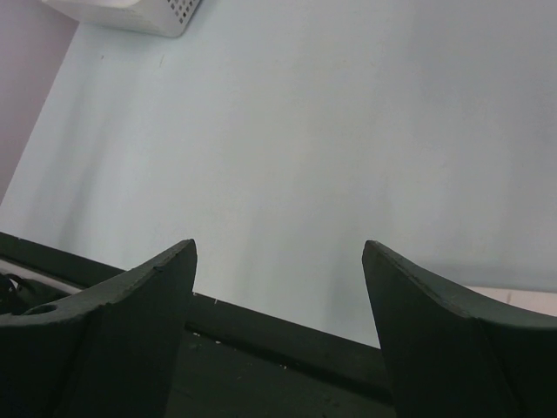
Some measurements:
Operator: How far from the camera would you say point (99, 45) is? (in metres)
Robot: 0.590 metres
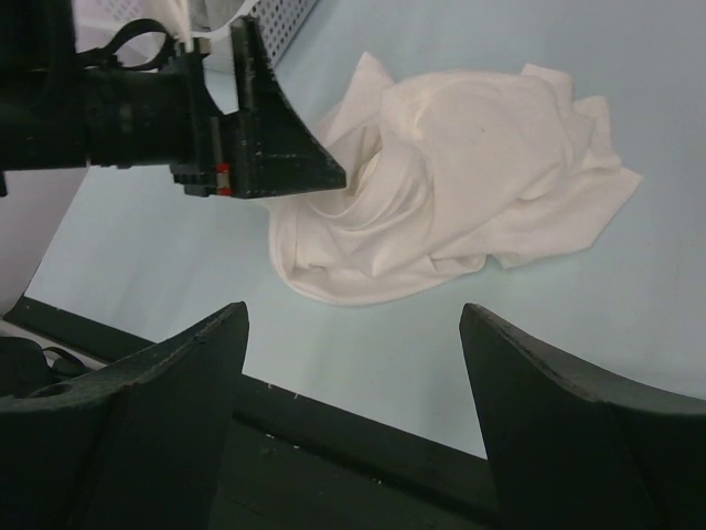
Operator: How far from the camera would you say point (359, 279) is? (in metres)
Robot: 0.400 metres
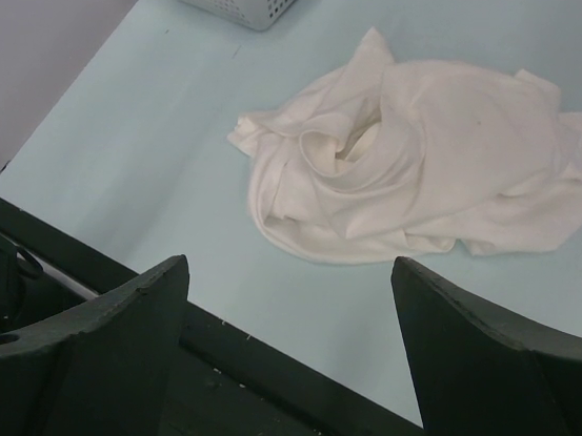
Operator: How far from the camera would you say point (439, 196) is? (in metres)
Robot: 0.327 metres
